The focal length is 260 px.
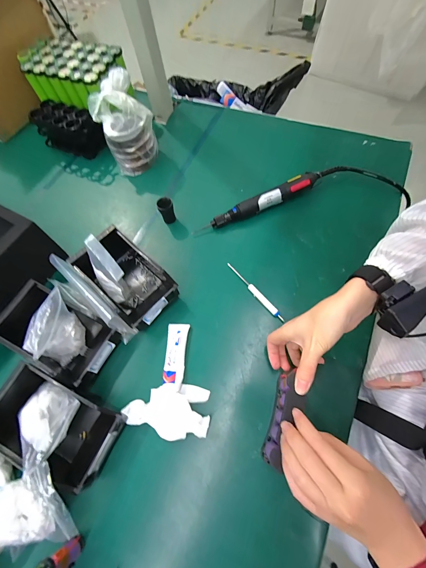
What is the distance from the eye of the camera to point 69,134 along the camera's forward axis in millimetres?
597

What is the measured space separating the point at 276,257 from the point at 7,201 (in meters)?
0.73

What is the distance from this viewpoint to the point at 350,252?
0.51 meters

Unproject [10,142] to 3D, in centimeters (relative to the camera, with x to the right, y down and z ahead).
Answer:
(-57.8, -40.3, 74.2)

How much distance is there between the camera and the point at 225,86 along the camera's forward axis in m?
0.98

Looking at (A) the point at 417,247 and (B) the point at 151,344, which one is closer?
(A) the point at 417,247

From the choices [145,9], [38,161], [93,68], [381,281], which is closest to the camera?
[381,281]

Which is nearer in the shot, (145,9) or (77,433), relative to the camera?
(77,433)

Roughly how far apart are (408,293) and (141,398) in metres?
0.41

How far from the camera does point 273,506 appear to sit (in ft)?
1.17

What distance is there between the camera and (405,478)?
0.33 m

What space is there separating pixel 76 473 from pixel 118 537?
103 millimetres

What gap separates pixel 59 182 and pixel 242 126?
493mm

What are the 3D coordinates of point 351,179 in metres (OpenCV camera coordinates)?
(0.297, -0.224, 0.558)

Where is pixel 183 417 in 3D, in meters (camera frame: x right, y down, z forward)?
(-0.044, 0.198, 0.385)

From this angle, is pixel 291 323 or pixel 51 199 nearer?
pixel 291 323

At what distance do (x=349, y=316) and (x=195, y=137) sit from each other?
596 millimetres

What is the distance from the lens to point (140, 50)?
23.46 inches

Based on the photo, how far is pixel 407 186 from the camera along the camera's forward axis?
1981 millimetres

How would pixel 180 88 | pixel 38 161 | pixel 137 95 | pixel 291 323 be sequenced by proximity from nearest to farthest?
pixel 291 323 → pixel 38 161 → pixel 137 95 → pixel 180 88

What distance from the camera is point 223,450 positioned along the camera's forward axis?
0.38 metres

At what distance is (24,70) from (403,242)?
864mm

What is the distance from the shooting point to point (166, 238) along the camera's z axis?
1.820 ft
